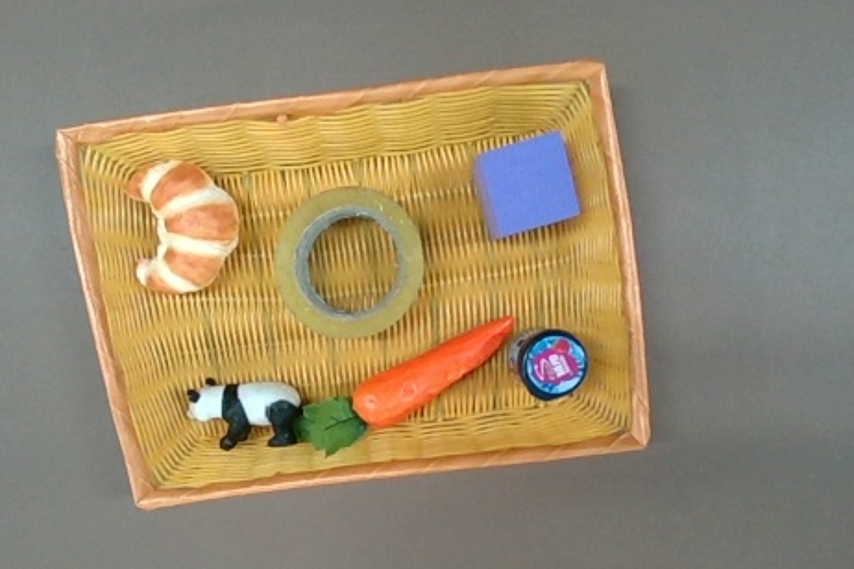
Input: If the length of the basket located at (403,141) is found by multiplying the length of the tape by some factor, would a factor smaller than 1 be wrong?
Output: Yes.
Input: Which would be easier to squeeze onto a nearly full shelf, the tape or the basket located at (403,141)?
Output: The tape.
